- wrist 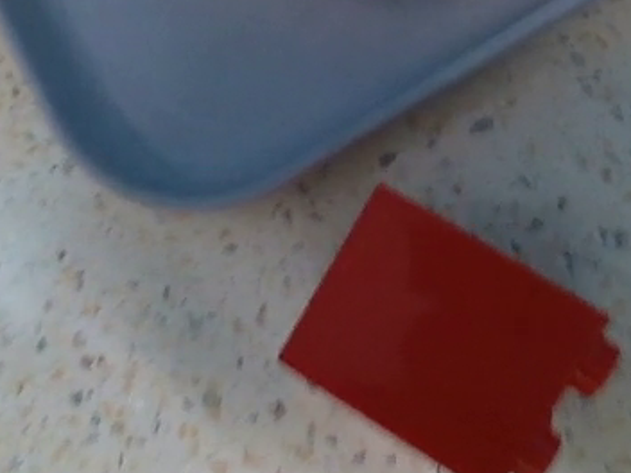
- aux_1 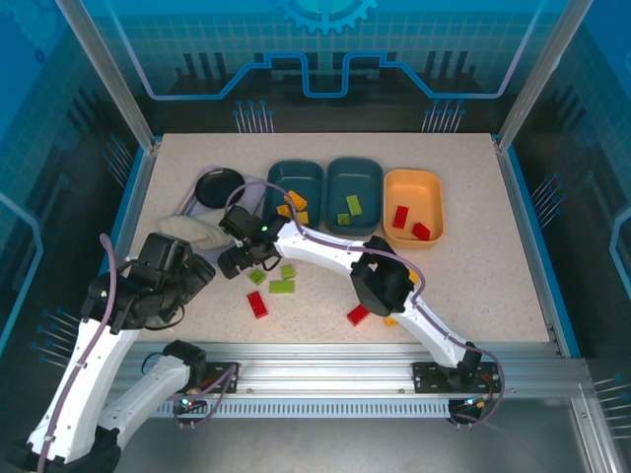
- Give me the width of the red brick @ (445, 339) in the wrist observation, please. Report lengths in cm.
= 3.8
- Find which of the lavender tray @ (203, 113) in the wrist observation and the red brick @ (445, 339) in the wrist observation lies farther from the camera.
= lavender tray
